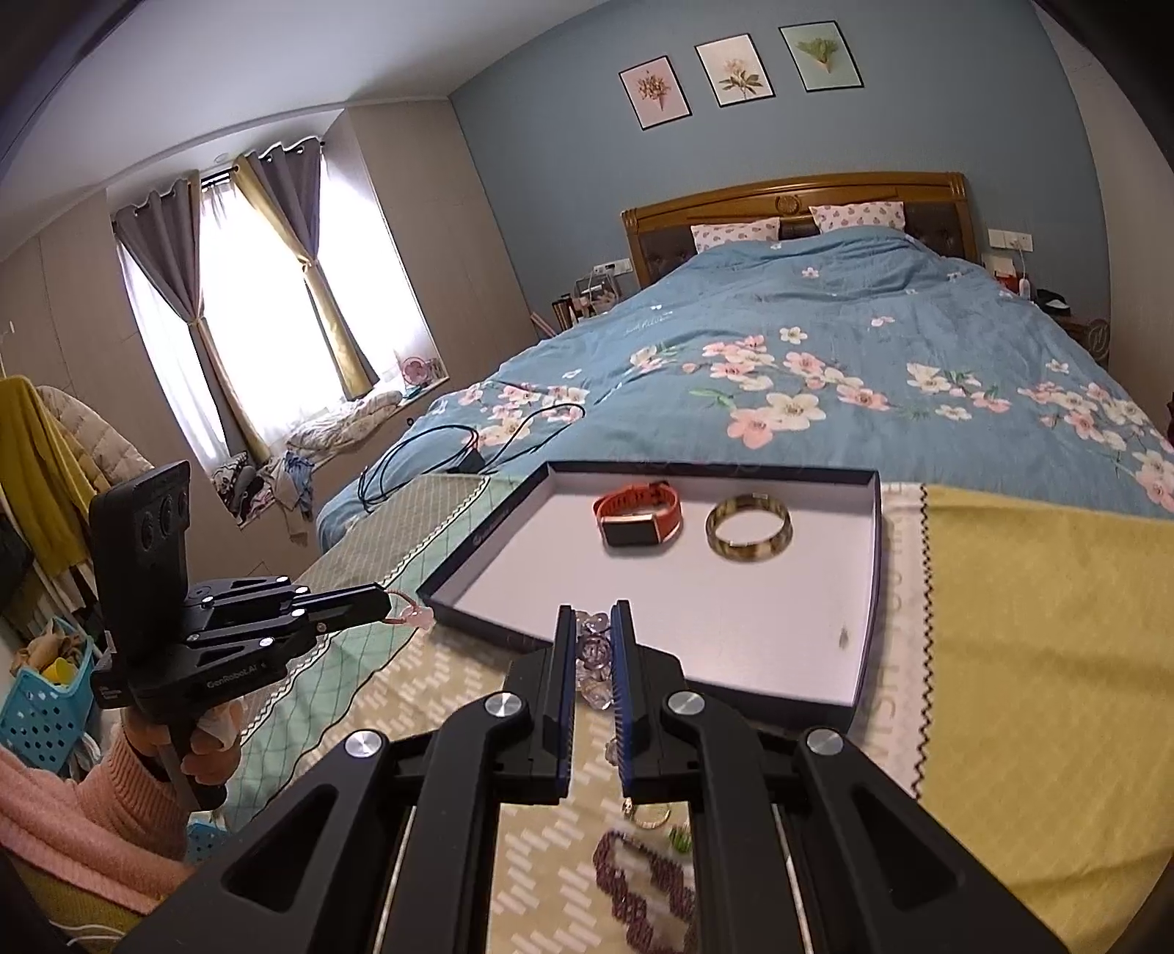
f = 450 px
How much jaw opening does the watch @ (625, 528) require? 6.3 cm.
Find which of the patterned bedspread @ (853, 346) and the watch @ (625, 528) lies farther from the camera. The patterned bedspread.
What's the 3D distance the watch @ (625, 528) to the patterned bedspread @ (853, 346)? 74.7 cm.
